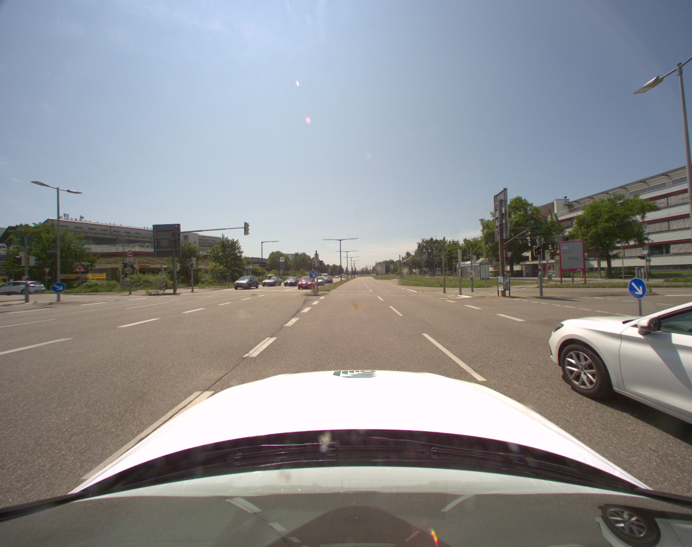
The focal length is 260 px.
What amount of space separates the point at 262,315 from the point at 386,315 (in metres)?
4.87

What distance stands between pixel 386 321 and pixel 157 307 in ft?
40.4

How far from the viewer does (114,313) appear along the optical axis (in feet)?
36.3

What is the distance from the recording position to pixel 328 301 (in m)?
15.0

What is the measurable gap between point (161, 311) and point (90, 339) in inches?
216

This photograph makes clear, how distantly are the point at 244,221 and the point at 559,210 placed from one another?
61409mm

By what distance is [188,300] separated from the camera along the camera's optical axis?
16.9 m

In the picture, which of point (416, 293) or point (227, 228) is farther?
point (227, 228)

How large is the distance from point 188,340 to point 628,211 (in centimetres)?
4376

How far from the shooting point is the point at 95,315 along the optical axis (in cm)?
1069

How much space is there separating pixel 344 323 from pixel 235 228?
20.0 meters

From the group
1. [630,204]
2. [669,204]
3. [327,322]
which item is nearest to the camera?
[327,322]

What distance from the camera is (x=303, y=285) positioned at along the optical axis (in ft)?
97.2

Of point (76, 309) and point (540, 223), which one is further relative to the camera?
point (540, 223)

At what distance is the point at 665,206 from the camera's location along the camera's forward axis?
35436 millimetres

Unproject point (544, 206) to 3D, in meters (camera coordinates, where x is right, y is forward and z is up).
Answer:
(42.48, 56.80, 14.13)

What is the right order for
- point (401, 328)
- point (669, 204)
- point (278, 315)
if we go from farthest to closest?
point (669, 204)
point (278, 315)
point (401, 328)

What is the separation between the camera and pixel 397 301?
14.9 metres

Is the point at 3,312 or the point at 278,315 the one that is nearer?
the point at 278,315

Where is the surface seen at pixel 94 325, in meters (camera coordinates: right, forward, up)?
(-8.35, 8.45, -1.71)

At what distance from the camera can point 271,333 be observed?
6934mm

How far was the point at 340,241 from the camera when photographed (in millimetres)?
53833

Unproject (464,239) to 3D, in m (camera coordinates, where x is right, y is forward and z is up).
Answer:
(29.98, 68.47, 8.54)
